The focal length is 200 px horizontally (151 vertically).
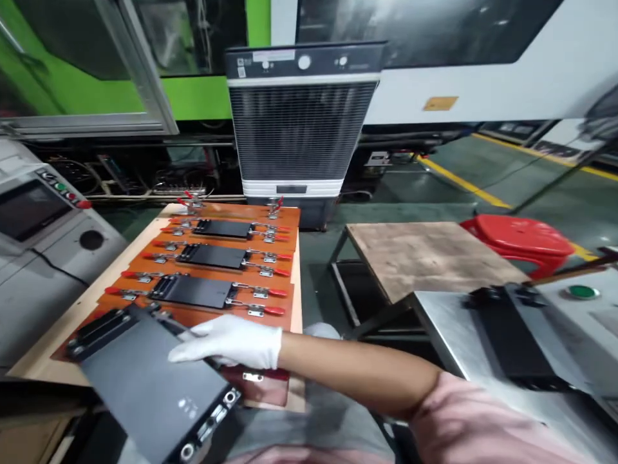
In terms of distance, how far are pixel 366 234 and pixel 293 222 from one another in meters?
0.340

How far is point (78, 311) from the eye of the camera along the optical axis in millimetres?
413

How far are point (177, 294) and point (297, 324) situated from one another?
0.306 metres

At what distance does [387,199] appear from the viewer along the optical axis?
2.123m

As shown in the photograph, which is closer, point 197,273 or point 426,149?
point 197,273

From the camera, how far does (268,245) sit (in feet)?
2.184

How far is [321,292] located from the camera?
4.031 ft

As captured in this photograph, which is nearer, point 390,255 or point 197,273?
point 197,273

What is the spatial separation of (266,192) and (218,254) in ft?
2.472

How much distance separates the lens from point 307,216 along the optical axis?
1.410m

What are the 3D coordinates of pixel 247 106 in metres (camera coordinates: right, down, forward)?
(-0.262, -0.716, 0.839)

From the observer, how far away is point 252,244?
2.164 ft

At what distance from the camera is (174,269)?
52.4 cm

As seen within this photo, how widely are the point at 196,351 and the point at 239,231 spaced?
0.513 m

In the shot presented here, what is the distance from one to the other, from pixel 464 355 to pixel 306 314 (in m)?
0.792

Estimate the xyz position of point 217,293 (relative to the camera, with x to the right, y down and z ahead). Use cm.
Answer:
(-22.5, 20.5, 46.6)

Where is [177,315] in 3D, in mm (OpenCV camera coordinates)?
(-307, 262, 421)

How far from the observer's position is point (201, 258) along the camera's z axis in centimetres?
54.8

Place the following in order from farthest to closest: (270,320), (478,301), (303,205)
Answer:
(303,205)
(478,301)
(270,320)

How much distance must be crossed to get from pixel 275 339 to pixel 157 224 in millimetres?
755

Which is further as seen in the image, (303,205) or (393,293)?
(303,205)

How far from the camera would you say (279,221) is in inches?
31.11

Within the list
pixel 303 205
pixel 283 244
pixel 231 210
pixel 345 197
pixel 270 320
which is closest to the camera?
pixel 270 320
